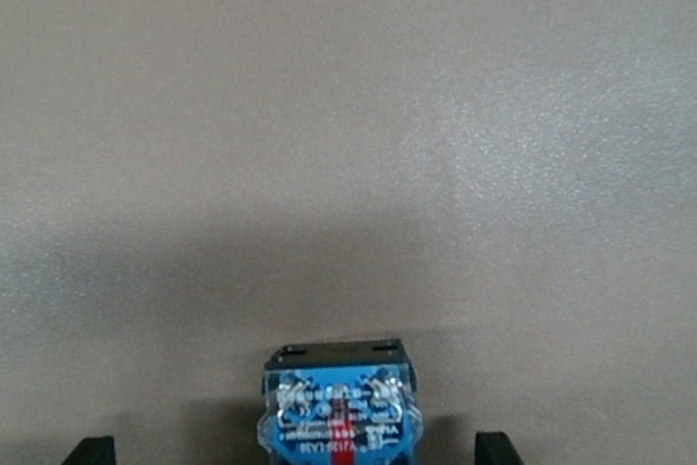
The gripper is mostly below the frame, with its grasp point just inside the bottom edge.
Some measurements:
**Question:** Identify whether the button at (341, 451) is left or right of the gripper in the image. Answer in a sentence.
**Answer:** The lateral correction needed for the button at (341, 451) is to the right.

